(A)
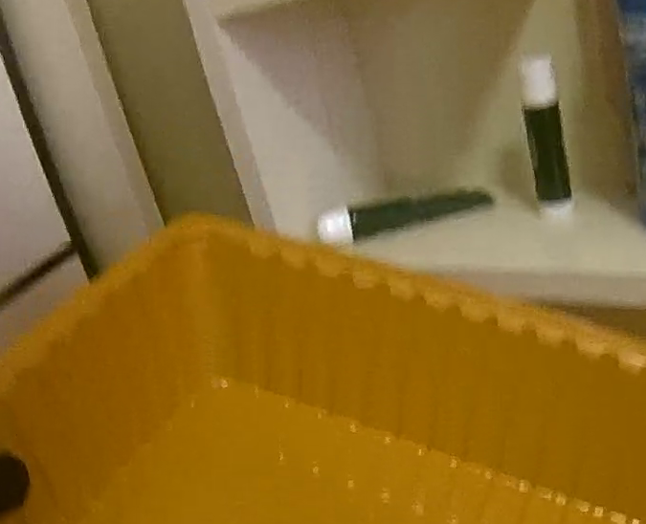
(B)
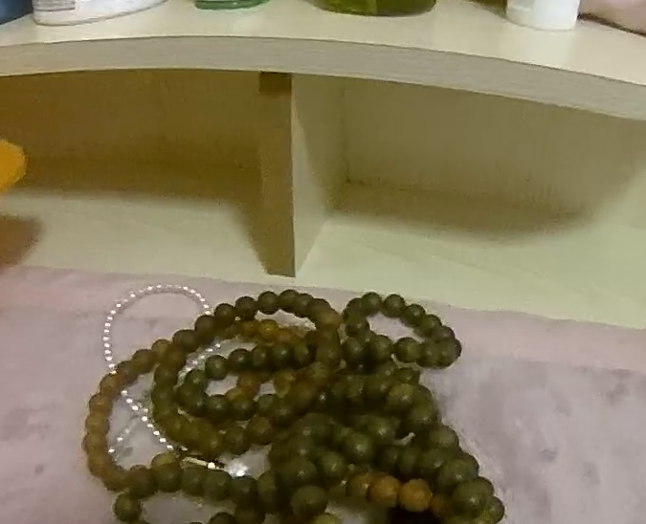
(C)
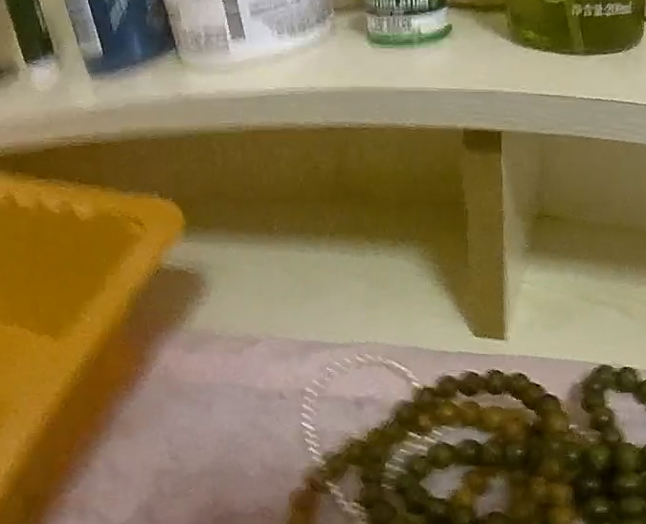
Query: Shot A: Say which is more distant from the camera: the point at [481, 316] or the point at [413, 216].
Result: The point at [413, 216], I'd say.
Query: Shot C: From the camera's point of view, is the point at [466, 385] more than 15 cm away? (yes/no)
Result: yes
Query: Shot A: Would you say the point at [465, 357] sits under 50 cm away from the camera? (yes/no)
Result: yes
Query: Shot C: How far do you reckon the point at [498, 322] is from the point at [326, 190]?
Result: Somewhere around 13.4 cm.
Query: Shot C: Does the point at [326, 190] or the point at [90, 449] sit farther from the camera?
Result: The point at [326, 190] is the more distant one.
